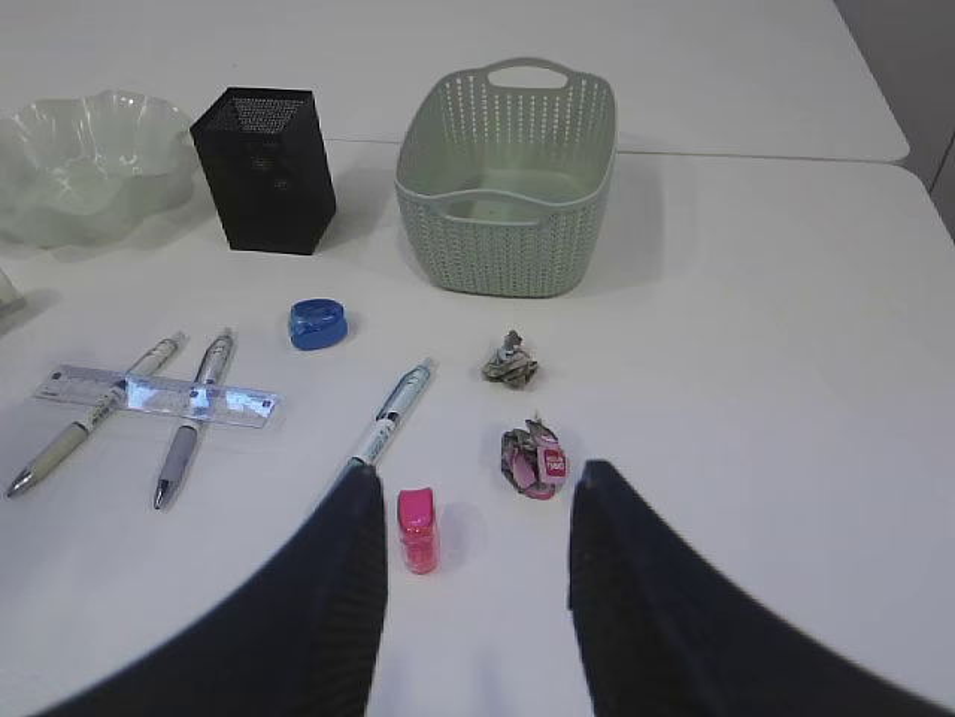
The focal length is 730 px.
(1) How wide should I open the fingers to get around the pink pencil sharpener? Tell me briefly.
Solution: The width of the pink pencil sharpener is 1.8 centimetres.
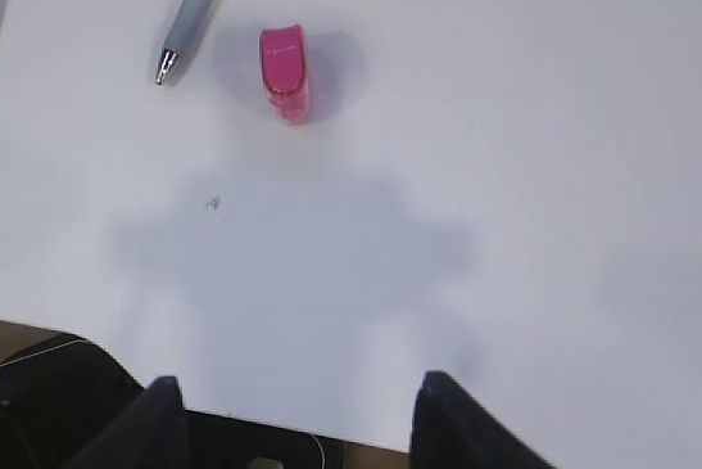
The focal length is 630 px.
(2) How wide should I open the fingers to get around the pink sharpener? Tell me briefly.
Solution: The width of the pink sharpener is 1.8 centimetres.
